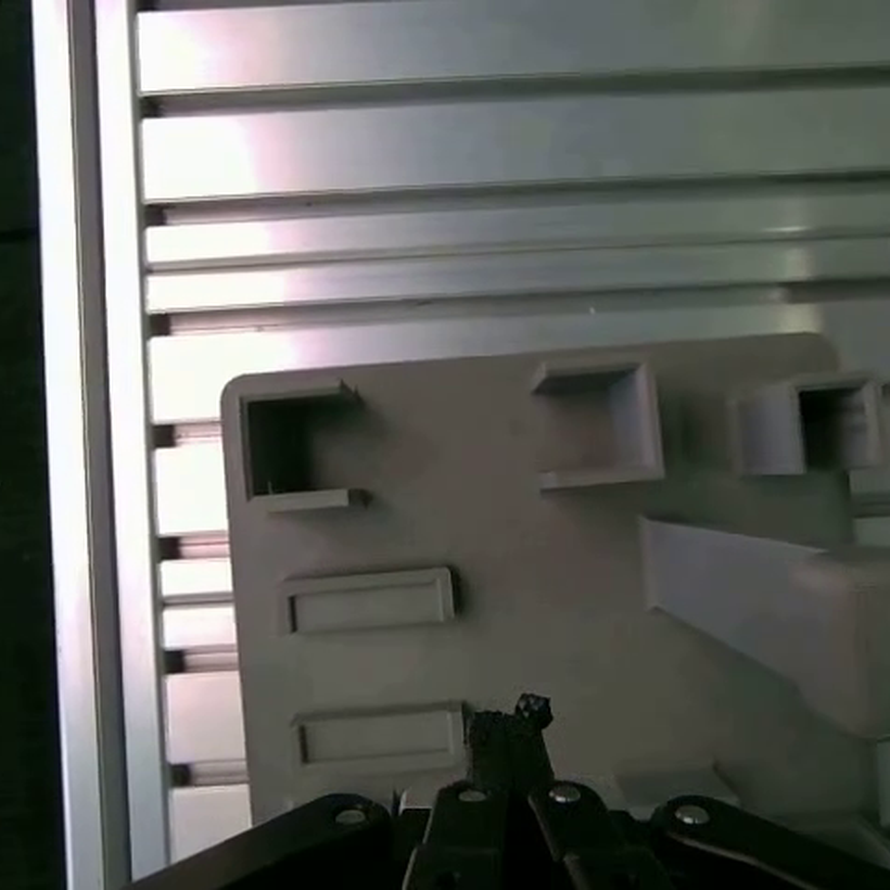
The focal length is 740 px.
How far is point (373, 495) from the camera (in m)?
0.25
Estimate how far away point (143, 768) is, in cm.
25.6
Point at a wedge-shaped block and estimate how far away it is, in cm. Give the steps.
Position in the image: (833, 620)
Edges: (814, 709), (829, 552)
Span in the image = sqrt((829 - 814)**2 + (709 - 552)**2) = 158 px
Physical span ~ 2.7 cm
Distance = focal length * physical span / span in the image = 740 * 2.7 / 158 = 12.6 cm
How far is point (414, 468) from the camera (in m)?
0.26
